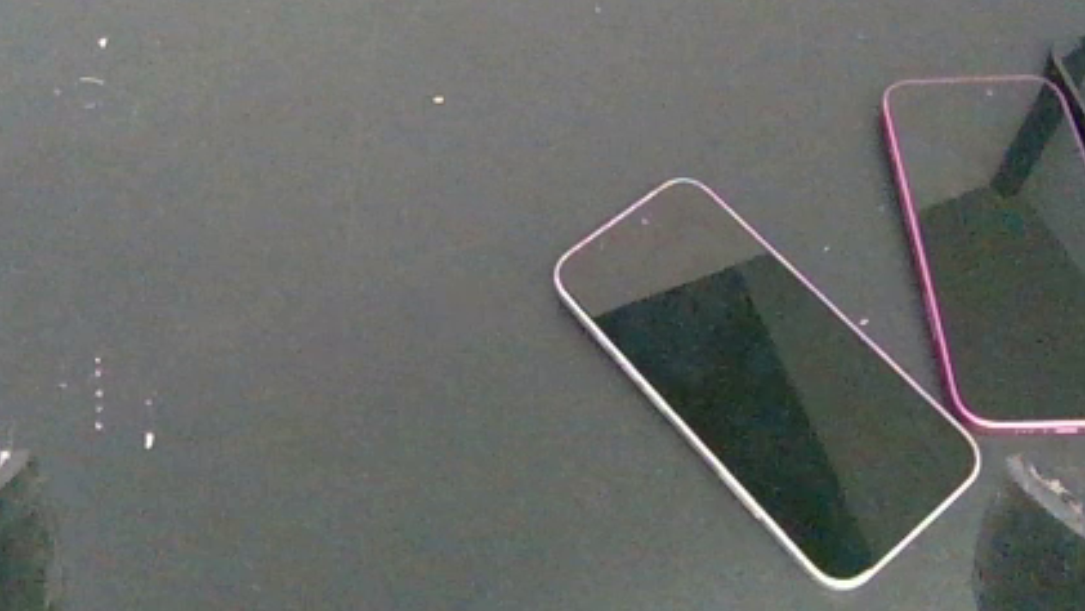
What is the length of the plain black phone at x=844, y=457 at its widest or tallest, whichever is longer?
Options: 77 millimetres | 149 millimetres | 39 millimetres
149 millimetres
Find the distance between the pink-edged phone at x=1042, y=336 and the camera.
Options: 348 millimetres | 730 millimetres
348 millimetres
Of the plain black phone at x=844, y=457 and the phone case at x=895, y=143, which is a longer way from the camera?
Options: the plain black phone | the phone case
the phone case
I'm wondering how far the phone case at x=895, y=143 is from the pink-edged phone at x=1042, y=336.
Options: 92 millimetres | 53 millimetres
92 millimetres
